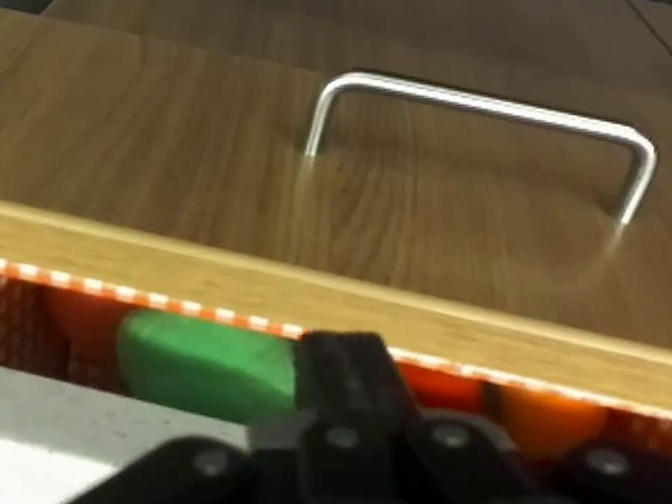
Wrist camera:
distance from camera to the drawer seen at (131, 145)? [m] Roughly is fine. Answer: I'd estimate 0.29 m.
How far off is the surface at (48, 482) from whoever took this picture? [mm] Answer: Its depth is about 250 mm.
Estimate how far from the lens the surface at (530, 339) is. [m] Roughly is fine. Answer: It's roughly 0.26 m from the lens.
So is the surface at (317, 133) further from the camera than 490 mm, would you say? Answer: No
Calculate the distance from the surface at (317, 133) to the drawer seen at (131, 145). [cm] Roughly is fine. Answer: approx 6 cm
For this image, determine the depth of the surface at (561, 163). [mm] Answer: Looks like 349 mm.
